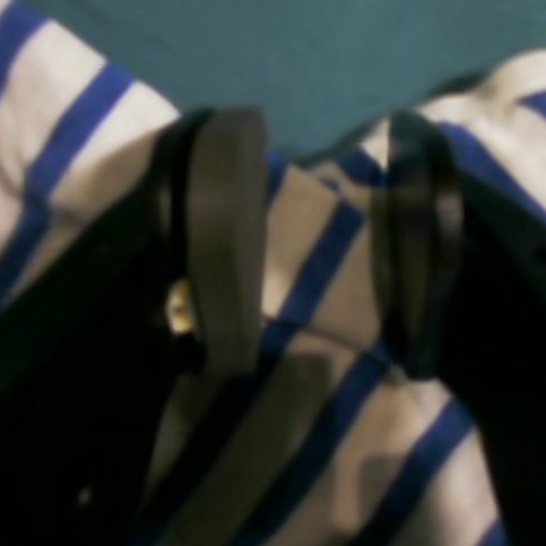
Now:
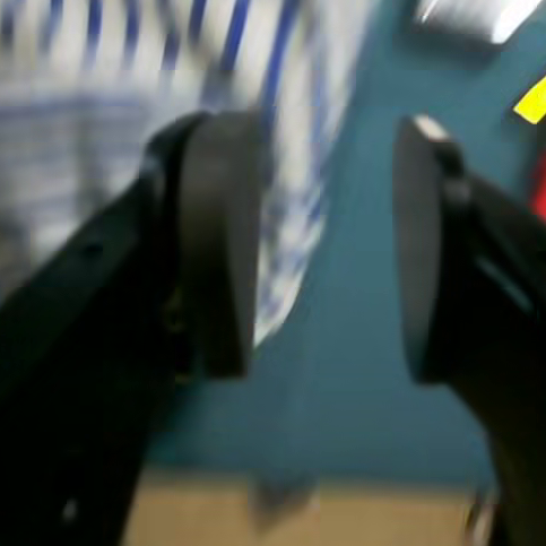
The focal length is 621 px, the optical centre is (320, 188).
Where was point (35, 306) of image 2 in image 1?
on the gripper
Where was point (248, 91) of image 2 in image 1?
[403, 440]
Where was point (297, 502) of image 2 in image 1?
out of view
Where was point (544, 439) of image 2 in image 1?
on the gripper
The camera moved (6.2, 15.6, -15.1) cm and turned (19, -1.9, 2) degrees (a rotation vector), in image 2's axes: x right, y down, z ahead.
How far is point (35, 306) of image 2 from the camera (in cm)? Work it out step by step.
In image 1: it moves with the camera, so can't triangulate
Depth by eye ~ 7.0 cm
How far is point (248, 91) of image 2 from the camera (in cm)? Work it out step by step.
In image 1: (403, 440)
Lens distortion: small
With the camera's turn undone = (403, 440) rotated by (-19, 1.9, -2) degrees = (461, 728)
Shift in y = 728 - 91 = 637 px
Pixels from centre = 728 - 188 = 540 px
Depth = (focal length * move down - pixels from centre * move ahead) / shift = (621 * 15.6 - 540 * (-15.1)) / 637 = (9687.6 - (-8154)) / 637 = 17841.6 / 637 = 28.0 cm
